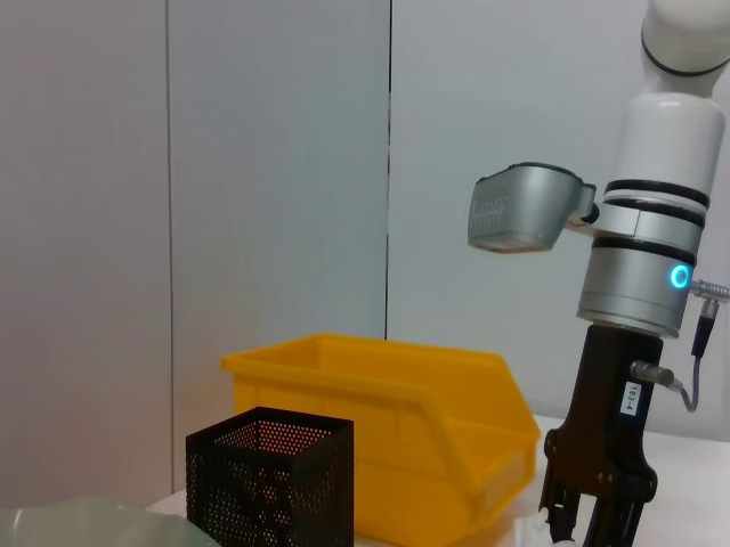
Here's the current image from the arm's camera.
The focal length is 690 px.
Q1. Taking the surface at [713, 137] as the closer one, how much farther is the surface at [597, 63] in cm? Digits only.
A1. 41.6

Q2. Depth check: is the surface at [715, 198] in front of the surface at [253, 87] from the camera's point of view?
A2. Nope

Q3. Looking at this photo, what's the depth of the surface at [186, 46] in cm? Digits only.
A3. 57.7

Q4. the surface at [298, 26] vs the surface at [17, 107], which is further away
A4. surface at [298, 26]

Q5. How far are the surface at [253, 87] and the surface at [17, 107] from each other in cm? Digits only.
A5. 24.9

